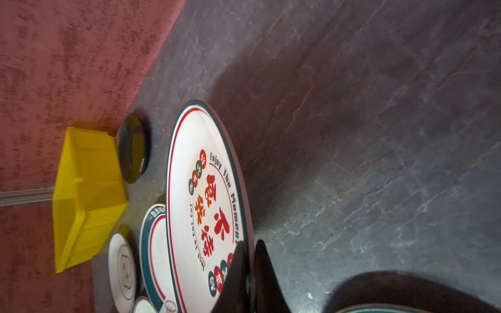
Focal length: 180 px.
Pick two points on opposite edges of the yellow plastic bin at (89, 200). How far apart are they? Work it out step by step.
Actual size ≈ 40.3 cm
Edges: (80, 263), (101, 131)
Apparent size = sqrt((101 - 80)^2 + (263 - 131)^2) = 134 px
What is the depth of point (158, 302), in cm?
32.2
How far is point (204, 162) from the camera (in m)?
0.171
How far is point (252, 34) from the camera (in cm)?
21.7
